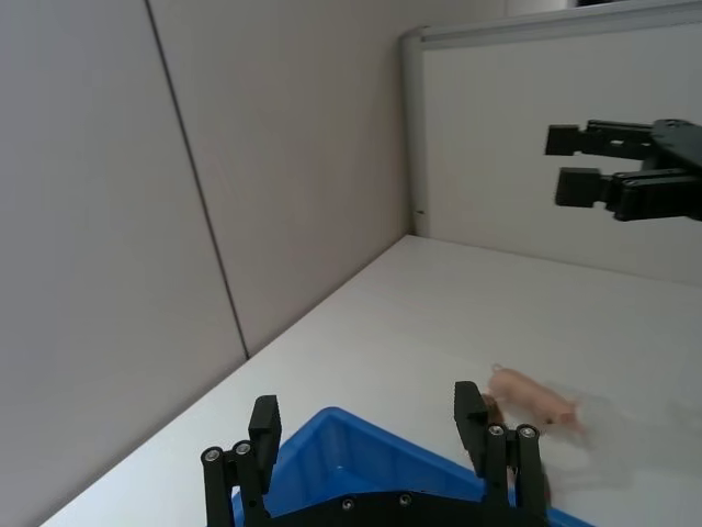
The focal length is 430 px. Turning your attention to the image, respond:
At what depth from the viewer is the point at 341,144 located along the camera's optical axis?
642mm

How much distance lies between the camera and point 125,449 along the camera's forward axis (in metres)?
0.437

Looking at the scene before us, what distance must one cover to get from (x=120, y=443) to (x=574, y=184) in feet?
1.522

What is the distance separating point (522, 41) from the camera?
595 mm

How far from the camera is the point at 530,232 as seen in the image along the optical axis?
709 mm

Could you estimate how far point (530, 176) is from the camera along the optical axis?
0.668 meters

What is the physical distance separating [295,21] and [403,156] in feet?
1.078

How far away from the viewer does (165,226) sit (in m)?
0.433

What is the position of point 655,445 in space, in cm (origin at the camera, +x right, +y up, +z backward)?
(27.3, -16.9, -38.5)

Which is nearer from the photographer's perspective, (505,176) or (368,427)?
(368,427)

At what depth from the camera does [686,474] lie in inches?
14.14

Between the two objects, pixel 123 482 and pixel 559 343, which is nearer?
pixel 123 482

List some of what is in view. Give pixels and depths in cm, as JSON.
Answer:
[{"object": "pink doll", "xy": [532, 399], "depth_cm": 39.8}]

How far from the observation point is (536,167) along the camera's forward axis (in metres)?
0.657

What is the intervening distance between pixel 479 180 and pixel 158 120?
0.503 meters

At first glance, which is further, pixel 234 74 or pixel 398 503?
pixel 234 74

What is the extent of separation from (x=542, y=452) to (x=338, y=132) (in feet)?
1.552

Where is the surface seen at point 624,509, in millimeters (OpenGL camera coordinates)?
(214, -199, -338)
